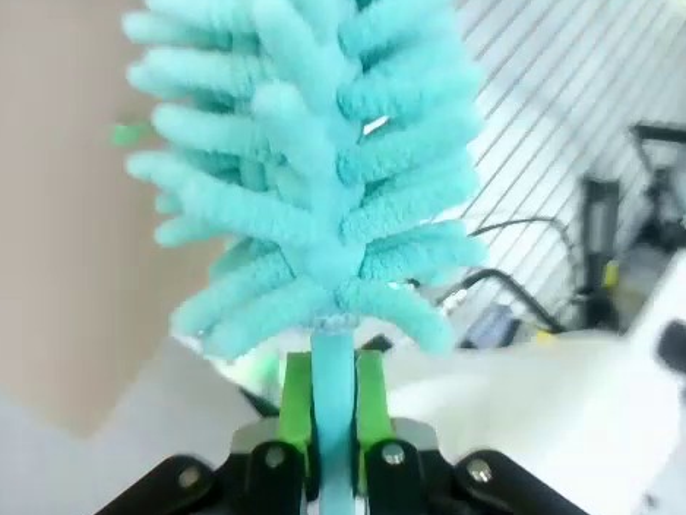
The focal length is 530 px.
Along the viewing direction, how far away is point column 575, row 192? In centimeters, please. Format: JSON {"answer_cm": 69.6}
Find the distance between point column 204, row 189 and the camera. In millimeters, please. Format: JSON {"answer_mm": 95}
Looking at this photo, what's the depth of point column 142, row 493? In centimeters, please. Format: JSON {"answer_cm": 8.6}
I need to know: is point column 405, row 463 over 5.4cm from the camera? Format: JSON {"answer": true}
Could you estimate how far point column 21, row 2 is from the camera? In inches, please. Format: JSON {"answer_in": 11.8}
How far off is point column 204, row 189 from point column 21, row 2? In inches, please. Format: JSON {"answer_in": 13.2}
